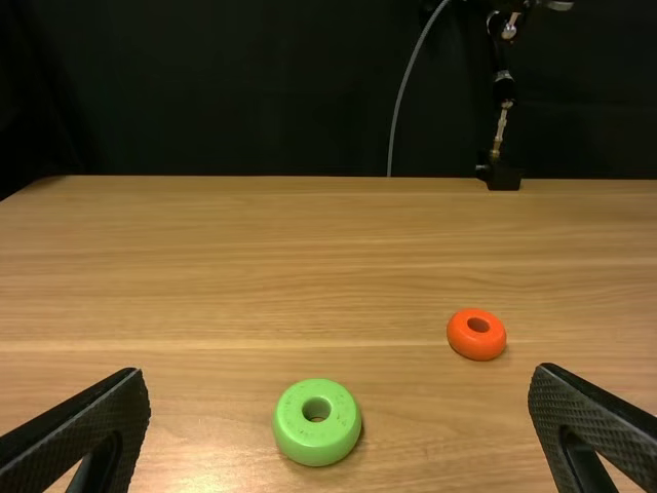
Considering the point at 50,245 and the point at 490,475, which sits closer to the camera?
the point at 490,475

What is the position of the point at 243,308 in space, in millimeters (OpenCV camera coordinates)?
(-75, 55, 344)

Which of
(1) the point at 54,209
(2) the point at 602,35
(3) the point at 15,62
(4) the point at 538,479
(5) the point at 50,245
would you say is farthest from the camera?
(2) the point at 602,35

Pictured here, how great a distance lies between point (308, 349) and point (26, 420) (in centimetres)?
18.4

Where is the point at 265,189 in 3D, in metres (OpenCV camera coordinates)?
(-0.093, -0.077, 0.563)

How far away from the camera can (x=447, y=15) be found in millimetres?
592

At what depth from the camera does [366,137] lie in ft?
2.241

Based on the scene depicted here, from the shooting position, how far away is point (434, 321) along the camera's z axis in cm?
33.4

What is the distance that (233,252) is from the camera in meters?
0.421

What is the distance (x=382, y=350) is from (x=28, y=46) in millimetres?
673

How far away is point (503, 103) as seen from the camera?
56.9 centimetres

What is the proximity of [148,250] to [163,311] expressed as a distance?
111 mm

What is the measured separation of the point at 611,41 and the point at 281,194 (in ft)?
1.880

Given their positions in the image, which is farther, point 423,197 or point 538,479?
point 423,197

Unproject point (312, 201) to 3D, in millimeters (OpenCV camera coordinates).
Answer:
(-26, -56, 532)

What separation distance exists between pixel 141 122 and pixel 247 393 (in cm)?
55.1

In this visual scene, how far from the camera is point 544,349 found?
30.9 cm

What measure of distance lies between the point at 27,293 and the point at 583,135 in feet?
2.719

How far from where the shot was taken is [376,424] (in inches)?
9.83

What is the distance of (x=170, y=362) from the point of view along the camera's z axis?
0.290 m

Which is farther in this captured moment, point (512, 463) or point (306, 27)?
point (306, 27)

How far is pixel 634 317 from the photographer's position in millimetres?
343

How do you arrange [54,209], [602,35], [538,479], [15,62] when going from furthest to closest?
[602,35] > [15,62] > [54,209] > [538,479]
